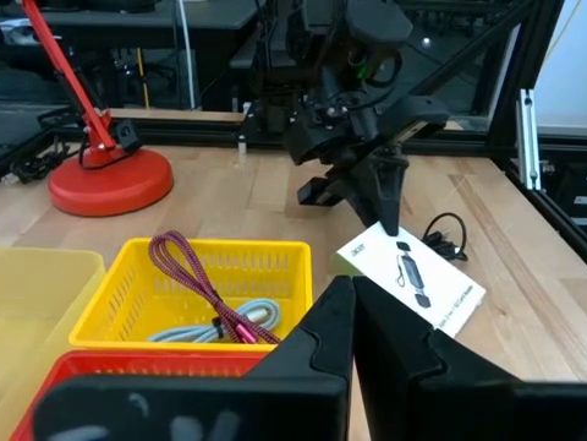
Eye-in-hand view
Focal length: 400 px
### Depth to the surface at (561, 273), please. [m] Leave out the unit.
0.399

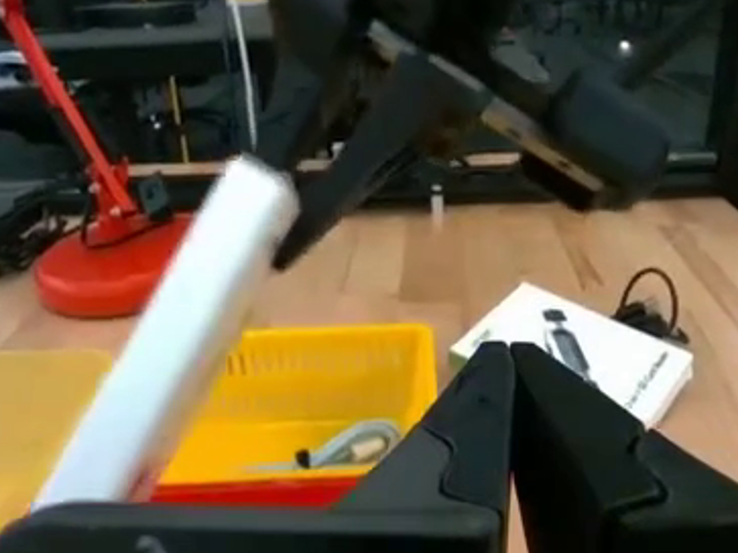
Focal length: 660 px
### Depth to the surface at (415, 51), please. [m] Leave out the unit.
0.206

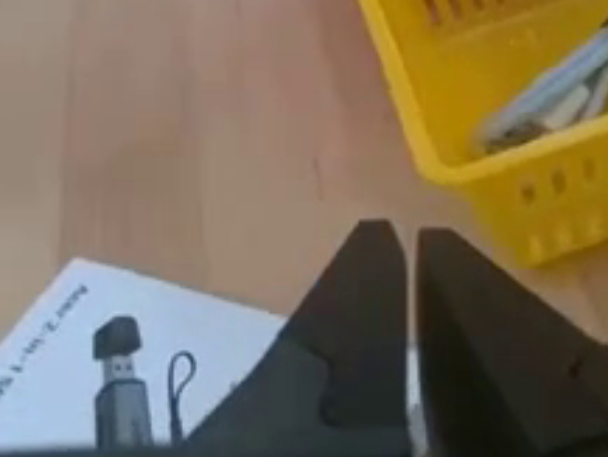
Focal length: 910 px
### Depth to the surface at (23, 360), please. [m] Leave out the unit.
0.236

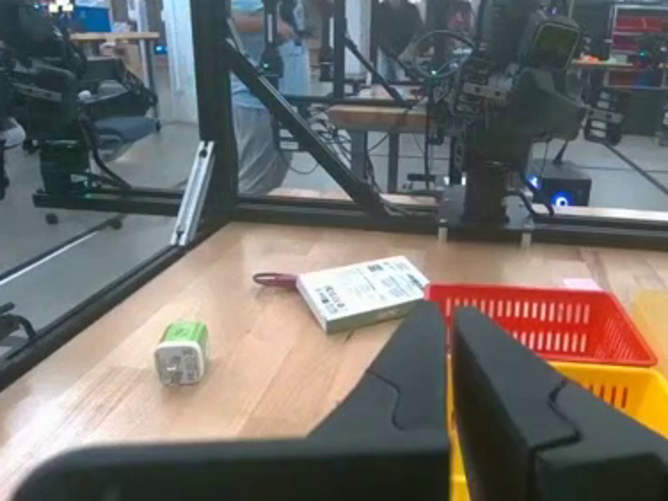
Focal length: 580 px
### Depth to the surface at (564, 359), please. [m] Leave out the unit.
0.361

